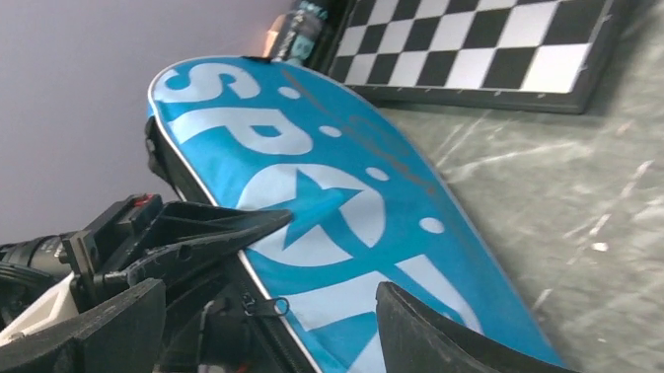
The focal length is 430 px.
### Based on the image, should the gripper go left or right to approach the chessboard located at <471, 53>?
Right.

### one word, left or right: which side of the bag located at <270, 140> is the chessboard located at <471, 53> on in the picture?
Right.

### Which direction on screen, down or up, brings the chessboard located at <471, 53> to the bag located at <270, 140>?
Down.

